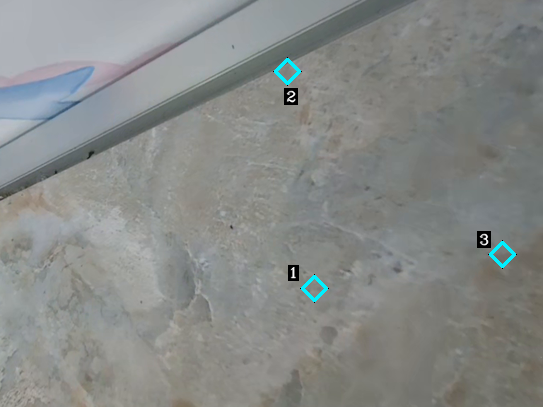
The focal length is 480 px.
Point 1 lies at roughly 16cm from the camera.
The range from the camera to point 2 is 17cm.
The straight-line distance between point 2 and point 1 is 7cm.
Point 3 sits 15cm from the camera.
